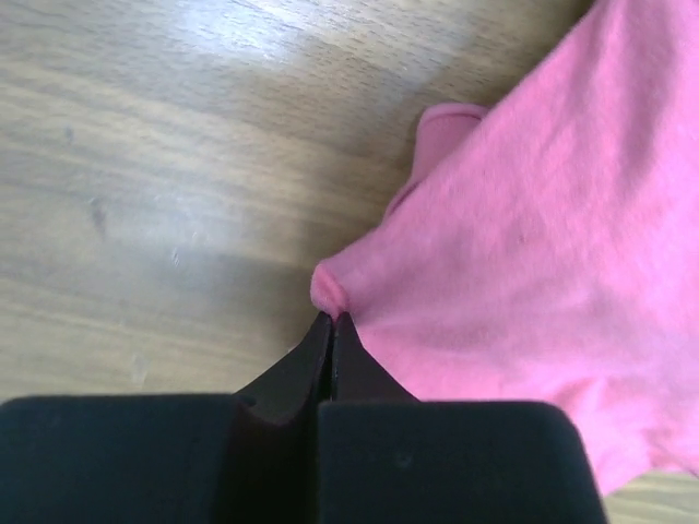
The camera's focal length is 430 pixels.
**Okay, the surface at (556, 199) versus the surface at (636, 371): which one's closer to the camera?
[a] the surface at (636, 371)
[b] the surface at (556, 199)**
b

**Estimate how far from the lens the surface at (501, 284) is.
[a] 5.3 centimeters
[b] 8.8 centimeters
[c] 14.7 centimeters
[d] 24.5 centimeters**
c

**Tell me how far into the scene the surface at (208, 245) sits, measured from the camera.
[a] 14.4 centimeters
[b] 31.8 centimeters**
a

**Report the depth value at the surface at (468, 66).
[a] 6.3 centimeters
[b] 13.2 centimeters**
b

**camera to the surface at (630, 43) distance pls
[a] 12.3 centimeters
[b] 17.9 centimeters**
a

